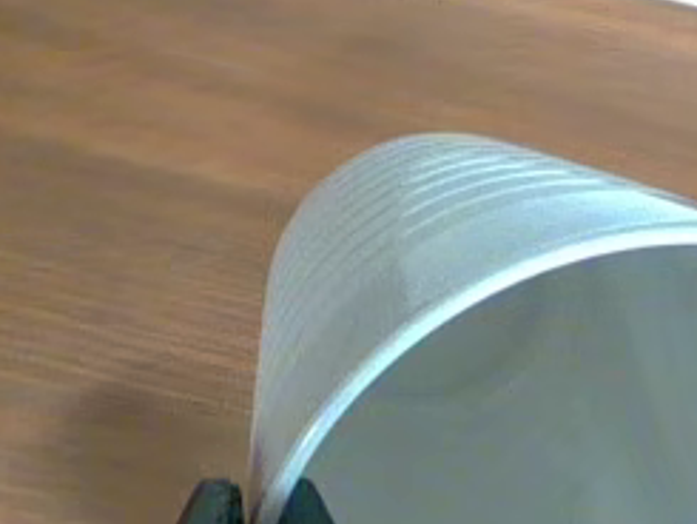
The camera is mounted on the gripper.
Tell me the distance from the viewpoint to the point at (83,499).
15.5 in
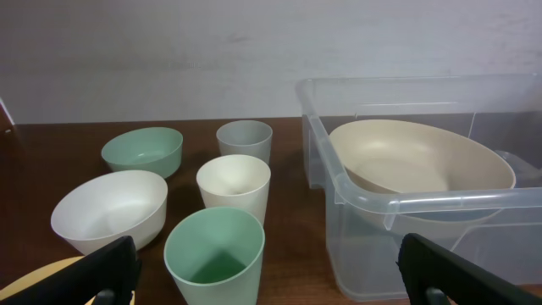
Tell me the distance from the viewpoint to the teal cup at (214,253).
10.4 in
